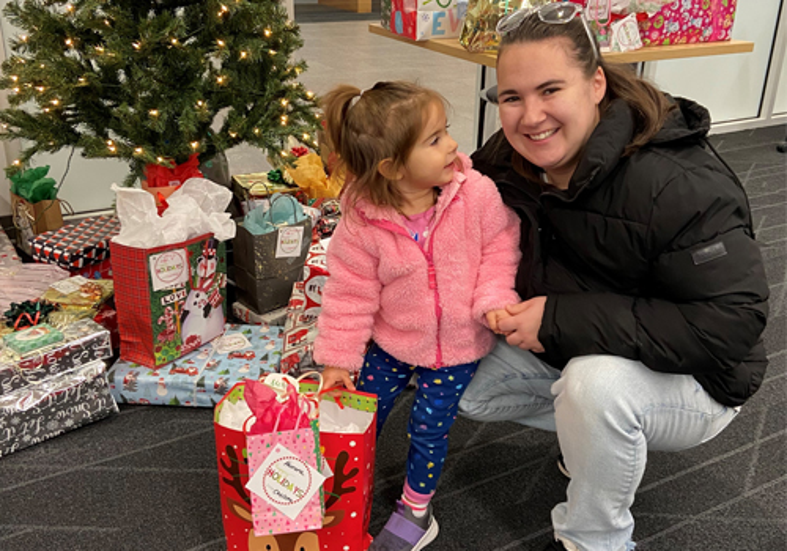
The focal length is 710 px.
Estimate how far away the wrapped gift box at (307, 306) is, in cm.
202.9
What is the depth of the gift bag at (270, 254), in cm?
223.2
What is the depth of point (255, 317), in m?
2.277
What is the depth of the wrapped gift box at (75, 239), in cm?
234.2
